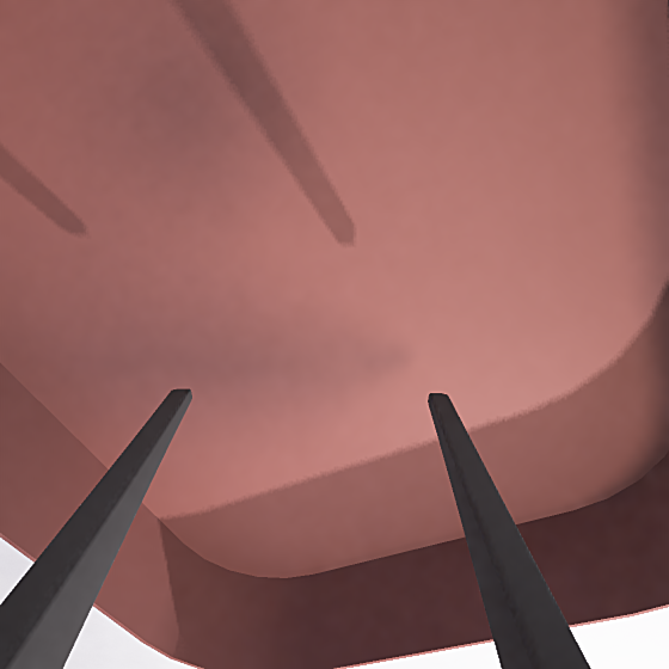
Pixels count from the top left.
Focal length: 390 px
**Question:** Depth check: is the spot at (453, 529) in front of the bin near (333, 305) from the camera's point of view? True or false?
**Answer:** false

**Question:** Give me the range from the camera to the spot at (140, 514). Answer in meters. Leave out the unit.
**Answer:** 0.227

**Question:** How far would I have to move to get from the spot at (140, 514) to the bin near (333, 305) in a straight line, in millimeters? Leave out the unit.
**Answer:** 172

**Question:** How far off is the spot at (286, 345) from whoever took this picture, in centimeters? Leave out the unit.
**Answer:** 17.7

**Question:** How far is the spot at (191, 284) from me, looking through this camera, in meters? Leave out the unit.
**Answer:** 0.164

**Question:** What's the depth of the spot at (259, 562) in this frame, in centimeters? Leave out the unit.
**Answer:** 25.6

